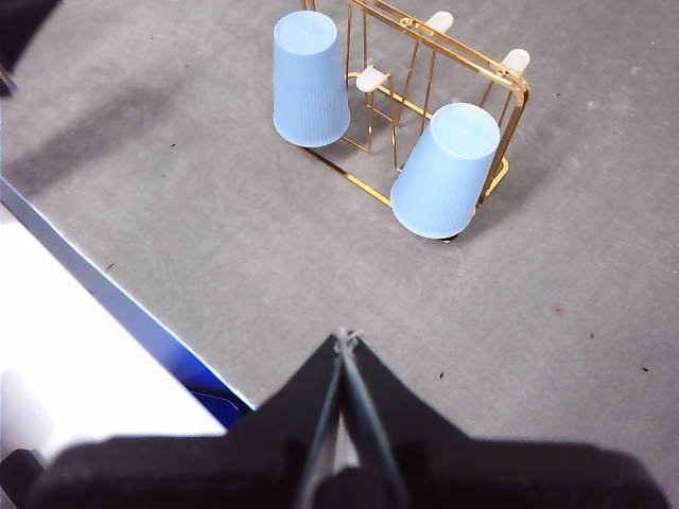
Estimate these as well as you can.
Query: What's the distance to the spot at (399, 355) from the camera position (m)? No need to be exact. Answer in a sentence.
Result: The z-distance from the camera to the spot at (399, 355) is 0.45 m.
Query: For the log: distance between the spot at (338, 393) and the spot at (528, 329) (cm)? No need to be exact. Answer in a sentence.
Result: A straight line from the spot at (338, 393) to the spot at (528, 329) would be 39 cm long.
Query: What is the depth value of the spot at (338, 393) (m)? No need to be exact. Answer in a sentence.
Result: The spot at (338, 393) has a depth from the camera of 0.11 m.
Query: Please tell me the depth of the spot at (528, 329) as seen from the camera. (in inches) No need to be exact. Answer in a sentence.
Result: In camera coordinates, the spot at (528, 329) has a depth of 18 in.
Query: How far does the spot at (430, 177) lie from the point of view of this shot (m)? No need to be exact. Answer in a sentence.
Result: The spot at (430, 177) sits 0.39 m from the camera.
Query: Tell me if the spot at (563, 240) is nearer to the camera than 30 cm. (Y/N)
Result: N
